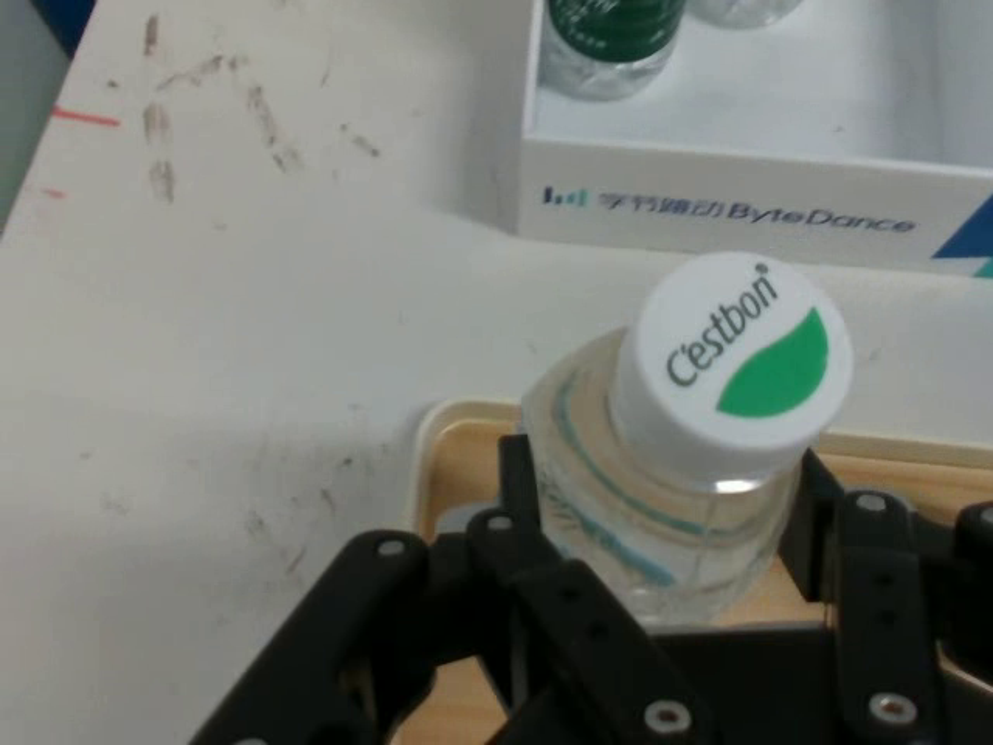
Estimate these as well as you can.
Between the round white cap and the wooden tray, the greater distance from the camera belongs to the wooden tray.
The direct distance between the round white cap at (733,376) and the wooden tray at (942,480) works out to eleven inches.
